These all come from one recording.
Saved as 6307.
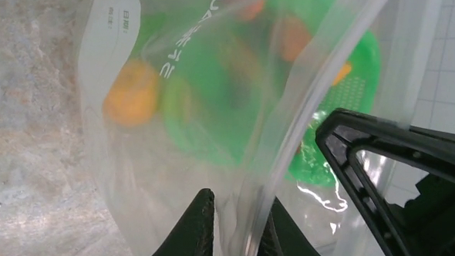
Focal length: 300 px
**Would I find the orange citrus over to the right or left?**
left

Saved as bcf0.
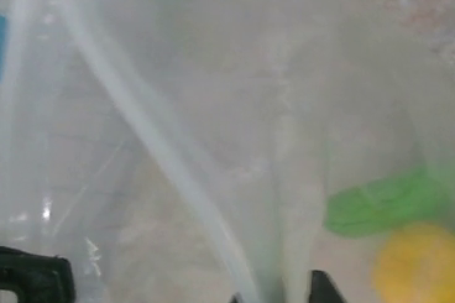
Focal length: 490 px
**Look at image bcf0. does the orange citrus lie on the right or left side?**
right

